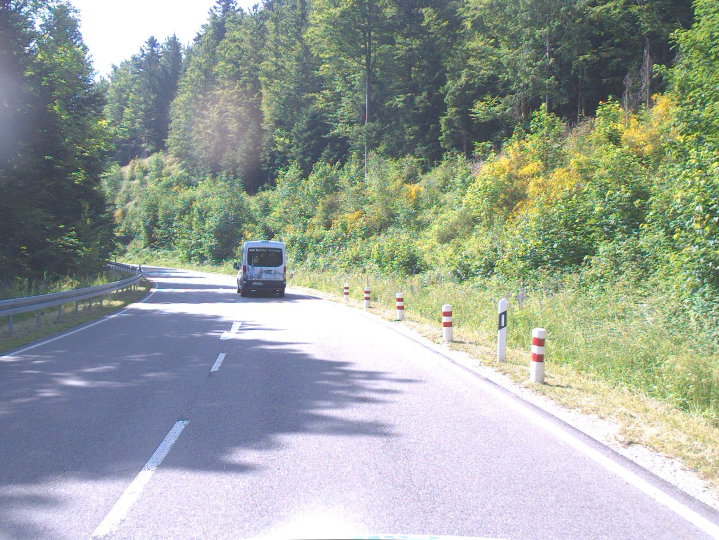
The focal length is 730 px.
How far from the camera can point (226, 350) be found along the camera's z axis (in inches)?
518

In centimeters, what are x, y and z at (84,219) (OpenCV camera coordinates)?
(-1681, -295, 4399)

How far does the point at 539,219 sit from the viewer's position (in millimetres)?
22250

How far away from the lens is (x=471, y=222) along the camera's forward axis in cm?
4325

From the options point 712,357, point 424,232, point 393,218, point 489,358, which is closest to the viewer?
point 712,357

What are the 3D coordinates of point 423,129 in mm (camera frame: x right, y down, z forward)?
(6530, -13661, 74050)

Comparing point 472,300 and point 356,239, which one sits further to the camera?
point 356,239

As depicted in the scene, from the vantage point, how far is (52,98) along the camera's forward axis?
4084 centimetres

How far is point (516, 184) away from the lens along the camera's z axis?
41.6m

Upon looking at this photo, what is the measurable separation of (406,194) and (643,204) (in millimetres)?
32254

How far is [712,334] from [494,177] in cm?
3675

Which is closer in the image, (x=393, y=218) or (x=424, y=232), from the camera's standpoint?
(x=424, y=232)

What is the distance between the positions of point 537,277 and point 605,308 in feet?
15.9

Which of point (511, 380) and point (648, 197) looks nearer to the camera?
point (511, 380)

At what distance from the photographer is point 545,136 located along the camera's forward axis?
169ft

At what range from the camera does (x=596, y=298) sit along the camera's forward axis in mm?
17093

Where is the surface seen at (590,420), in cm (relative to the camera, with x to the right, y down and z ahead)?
(243, 150, 770)

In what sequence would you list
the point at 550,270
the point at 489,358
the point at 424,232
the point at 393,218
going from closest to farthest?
the point at 489,358
the point at 550,270
the point at 424,232
the point at 393,218

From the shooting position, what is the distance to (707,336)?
36.6 feet

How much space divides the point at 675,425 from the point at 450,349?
22.1ft

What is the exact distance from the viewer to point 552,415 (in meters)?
7.68

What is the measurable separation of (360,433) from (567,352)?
24.7 ft

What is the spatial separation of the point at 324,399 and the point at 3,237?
30841 millimetres
